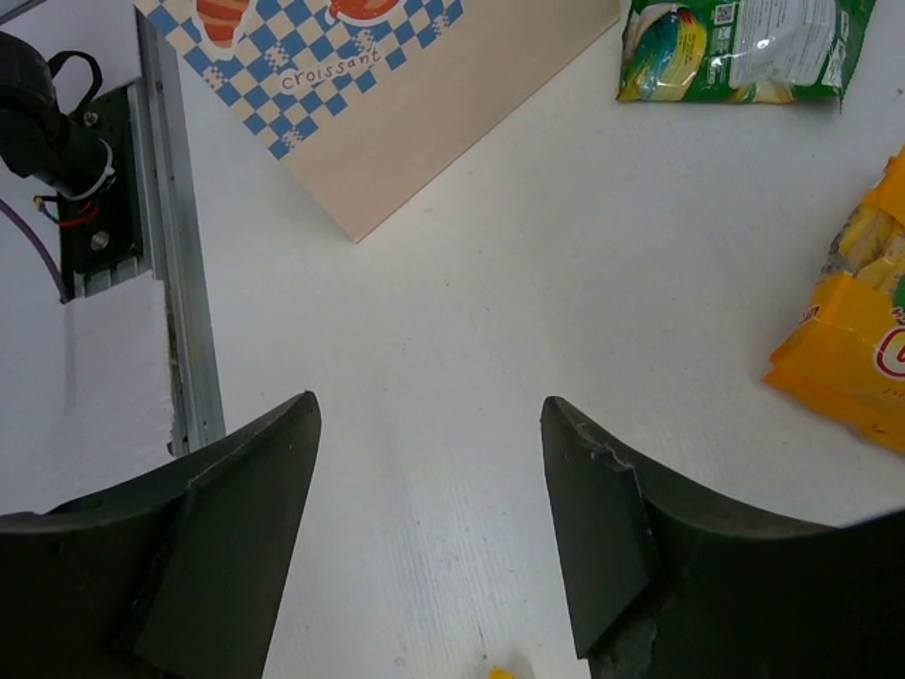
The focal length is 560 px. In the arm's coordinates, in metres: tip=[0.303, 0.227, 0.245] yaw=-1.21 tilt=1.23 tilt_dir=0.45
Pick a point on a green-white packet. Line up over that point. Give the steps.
Green-white packet: pixel (693, 50)
Spot straight below the gripper: (525, 485)
Offset right in the picture ≈ 0.132 m
Offset up in the picture ≈ 0.292 m
Picture right, in the arm's axes = (cos(yaw), sin(yaw)) = (cos(-1.21), sin(-1.21)) = (0.353, -0.936)
Picture up, in the arm's axes = (-sin(yaw), cos(yaw)) = (0.936, 0.353)
Move = offset right × picture right + offset up × picture up = 0.132 × (0.353, -0.936) + 0.292 × (0.936, 0.353) = (0.320, -0.020) m
Target = tip + move = (0.303, 0.227) + (0.320, -0.020) = (0.623, 0.207) m
Length of the move = √(0.320² + (-0.020)²) = 0.321 m
Lined up before moving (within 0.02 m)? 0.321 ≥ 0.02, so no
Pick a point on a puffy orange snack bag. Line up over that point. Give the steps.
Puffy orange snack bag: pixel (840, 364)
Spot straight below the gripper: (525, 485)
Offset right in the picture ≈ 0.168 m
Offset up in the picture ≈ 0.052 m
Picture right, in the arm's axes = (cos(yaw), sin(yaw)) = (cos(-1.21), sin(-1.21)) = (0.353, -0.936)
Picture up, in the arm's axes = (-sin(yaw), cos(yaw)) = (0.936, 0.353)
Move = offset right × picture right + offset up × picture up = 0.168 × (0.353, -0.936) + 0.052 × (0.936, 0.353) = (0.108, -0.139) m
Target = tip + move = (0.303, 0.227) + (0.108, -0.139) = (0.411, 0.088) m
Length of the move = √(0.108² + (-0.139)²) = 0.176 m
Lined up before moving (within 0.02 m)? 0.176 ≥ 0.02, so no
